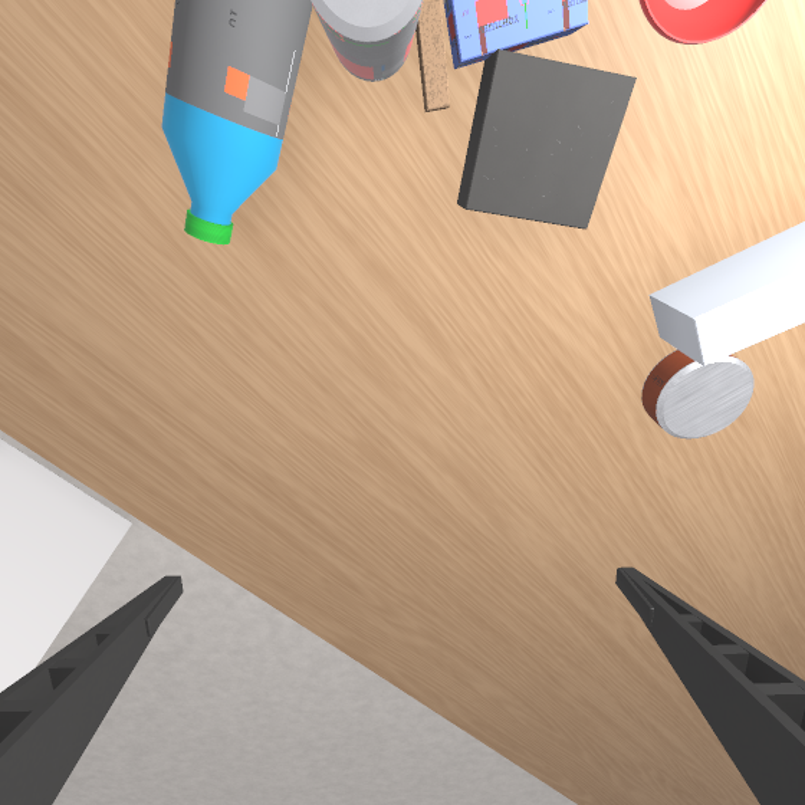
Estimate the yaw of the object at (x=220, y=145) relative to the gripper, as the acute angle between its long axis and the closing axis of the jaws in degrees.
69
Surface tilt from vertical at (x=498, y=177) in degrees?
90
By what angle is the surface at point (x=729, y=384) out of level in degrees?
0
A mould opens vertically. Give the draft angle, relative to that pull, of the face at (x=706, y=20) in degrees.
58
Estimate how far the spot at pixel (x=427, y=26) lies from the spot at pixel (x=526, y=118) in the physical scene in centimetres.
8.2
